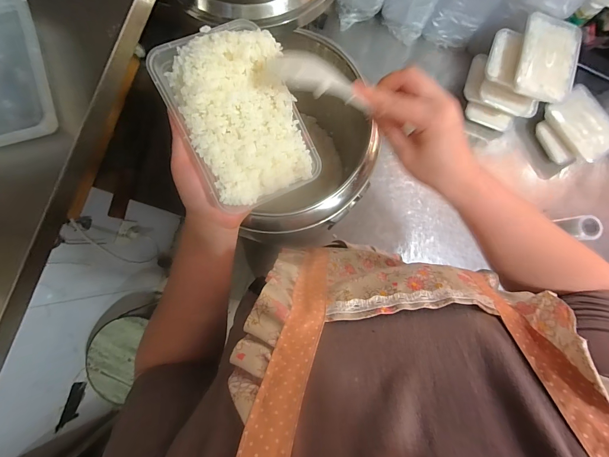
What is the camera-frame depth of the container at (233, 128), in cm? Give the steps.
Opposite edges: (200, 30), (277, 197)
True span across the view ≈ 17.5 cm
Span in pixels = √((277 − 200)² + (197 − 30)²) = 184 px
Focal length ≈ 300 px
Distance from the camera = focal length × true span / span in pixels = 300 × 17.5 / 184 = 28.5 cm
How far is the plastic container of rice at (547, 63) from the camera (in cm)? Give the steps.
Opposite edges: (556, 18), (538, 101)
True span across the view ≈ 16.9 cm
Span in pixels = √((556 − 538)² + (101 − 18)²) = 85 px
Distance from the camera = focal length × true span / span in pixels = 300 × 16.9 / 85 = 59.6 cm
